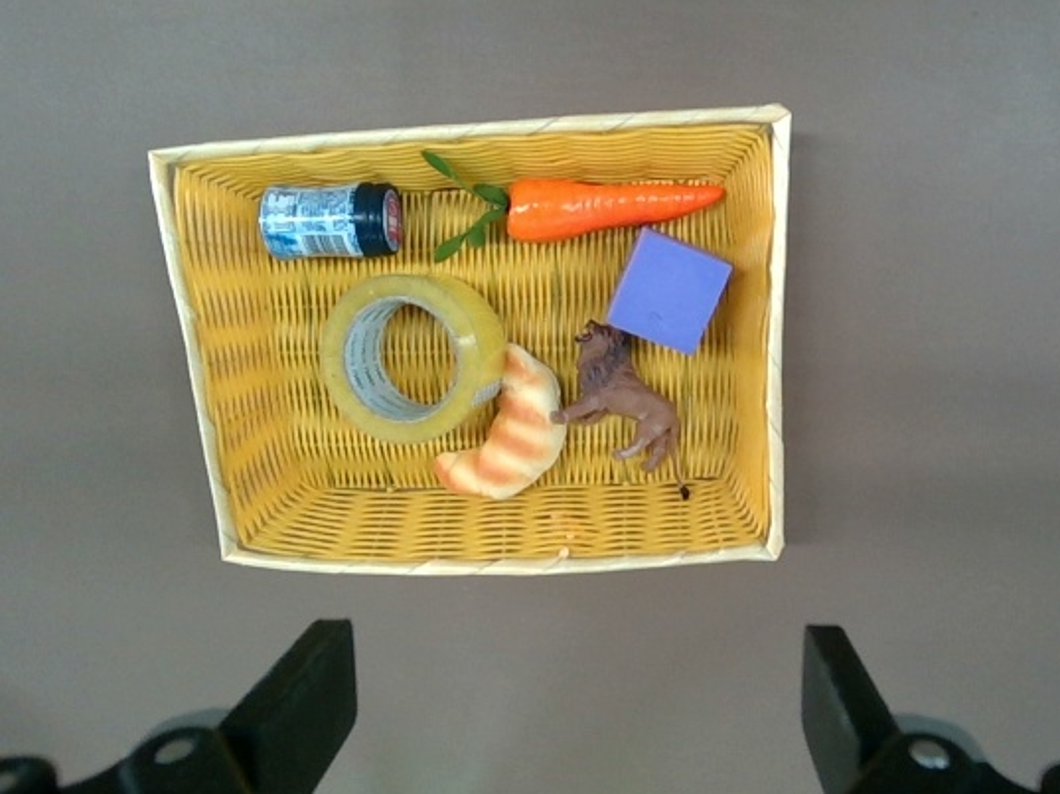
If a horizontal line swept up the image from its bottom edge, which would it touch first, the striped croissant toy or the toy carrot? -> the striped croissant toy
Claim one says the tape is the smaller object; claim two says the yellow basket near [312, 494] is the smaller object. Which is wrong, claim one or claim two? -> claim two
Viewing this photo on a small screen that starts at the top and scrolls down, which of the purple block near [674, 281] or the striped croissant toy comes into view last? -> the striped croissant toy
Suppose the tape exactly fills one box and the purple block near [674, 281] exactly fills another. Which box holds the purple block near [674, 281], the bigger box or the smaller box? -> the smaller box
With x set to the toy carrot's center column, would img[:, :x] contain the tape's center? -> yes
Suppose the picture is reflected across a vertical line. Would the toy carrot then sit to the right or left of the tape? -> left
